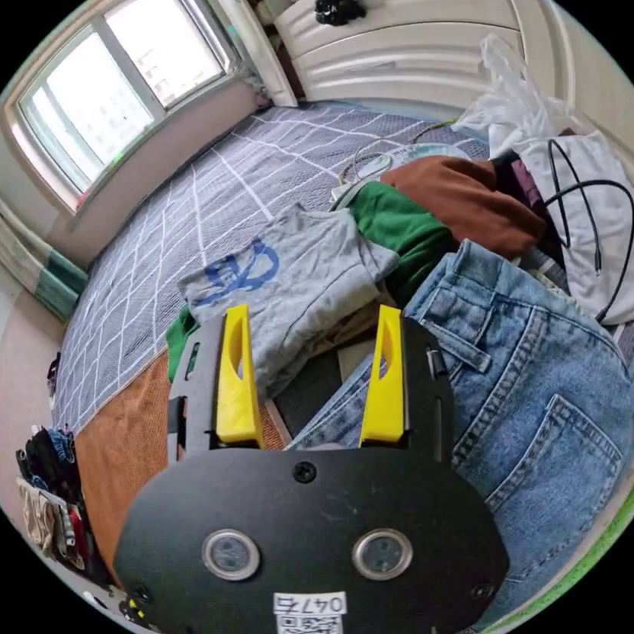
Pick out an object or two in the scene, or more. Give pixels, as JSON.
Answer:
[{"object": "jeans", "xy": [549, 411]}]

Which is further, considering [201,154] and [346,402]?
[201,154]

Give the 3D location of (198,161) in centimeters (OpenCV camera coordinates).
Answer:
(-89.3, -114.3, 120.4)

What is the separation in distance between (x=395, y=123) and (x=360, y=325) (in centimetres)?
74.6

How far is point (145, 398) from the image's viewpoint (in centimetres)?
39.2

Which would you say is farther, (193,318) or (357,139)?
(357,139)

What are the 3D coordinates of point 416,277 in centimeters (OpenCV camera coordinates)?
(13.2, -5.1, 26.3)

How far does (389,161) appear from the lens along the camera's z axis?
0.441m

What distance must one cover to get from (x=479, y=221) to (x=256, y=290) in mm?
332

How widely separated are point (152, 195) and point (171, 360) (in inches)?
70.26

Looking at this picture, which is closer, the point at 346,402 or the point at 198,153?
the point at 346,402

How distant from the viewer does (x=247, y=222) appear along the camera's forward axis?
1.731 feet

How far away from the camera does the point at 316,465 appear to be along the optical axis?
0.048 metres

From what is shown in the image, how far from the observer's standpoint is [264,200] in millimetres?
553

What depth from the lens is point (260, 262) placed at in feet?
1.150

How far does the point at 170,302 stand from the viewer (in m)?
0.504

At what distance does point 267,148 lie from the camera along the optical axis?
2.543ft

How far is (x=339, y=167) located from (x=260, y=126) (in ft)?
3.719
